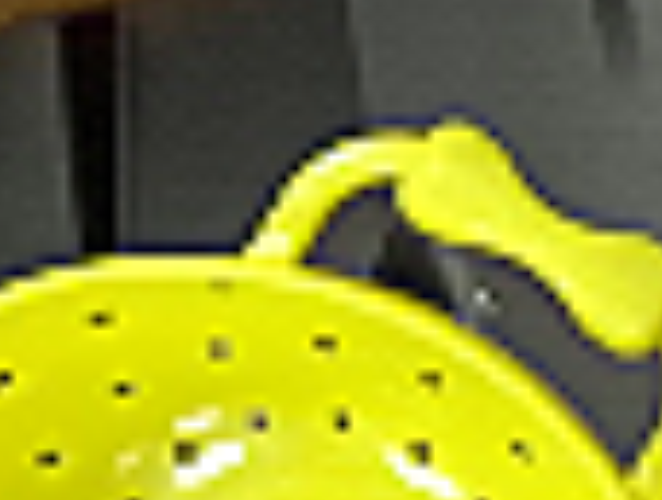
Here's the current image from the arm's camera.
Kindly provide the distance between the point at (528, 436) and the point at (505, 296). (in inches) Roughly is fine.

About 13 inches.

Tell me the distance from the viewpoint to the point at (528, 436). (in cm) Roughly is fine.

About 14 centimetres.

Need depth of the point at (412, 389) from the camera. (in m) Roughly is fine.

About 0.15 metres.

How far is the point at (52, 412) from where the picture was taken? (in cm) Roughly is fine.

About 15 centimetres.

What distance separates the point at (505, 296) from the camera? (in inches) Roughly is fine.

About 19 inches.

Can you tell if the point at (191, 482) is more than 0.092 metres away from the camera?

Yes.

